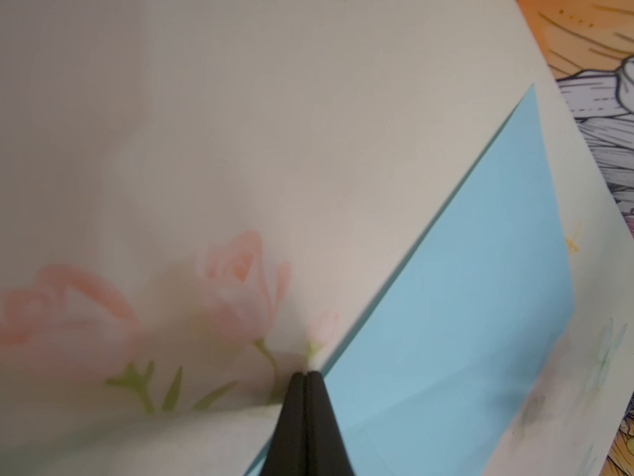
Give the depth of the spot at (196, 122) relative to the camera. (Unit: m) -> 0.063 m
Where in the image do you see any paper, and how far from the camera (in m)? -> (466, 310), 0.149 m
